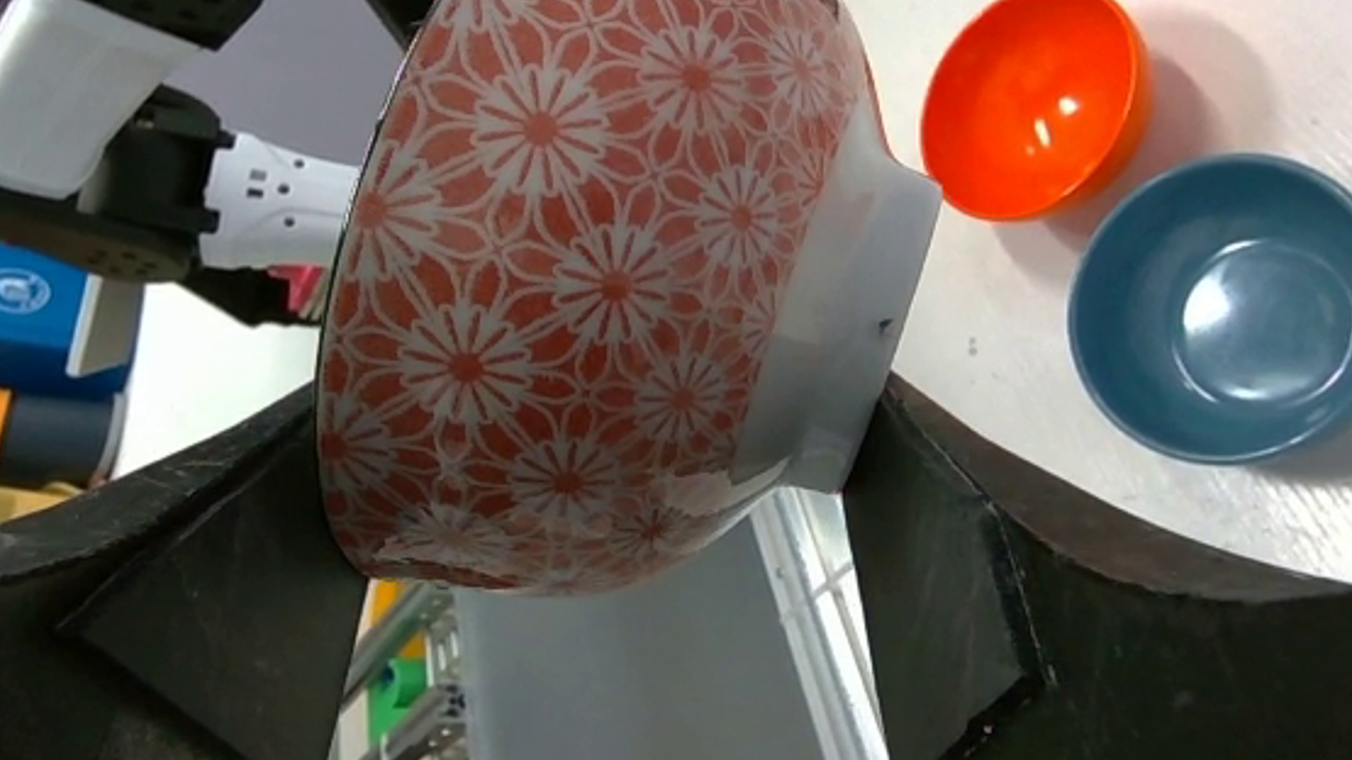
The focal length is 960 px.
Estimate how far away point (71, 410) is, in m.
2.34
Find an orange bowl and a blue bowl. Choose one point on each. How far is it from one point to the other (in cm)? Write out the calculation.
Orange bowl: pixel (1038, 91), depth ≈ 46.1 cm
Blue bowl: pixel (1233, 298), depth ≈ 38.0 cm
Difference in the image plane ≈ 10.7 cm
Depth difference = 46.1 − 38.0 = 8.1 cm
Straight-line distance = √(difference in the image plane² + depth difference²) = √(10.7² + 8.1²) = 13.4 cm
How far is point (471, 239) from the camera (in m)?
0.10
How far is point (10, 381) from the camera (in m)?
2.49
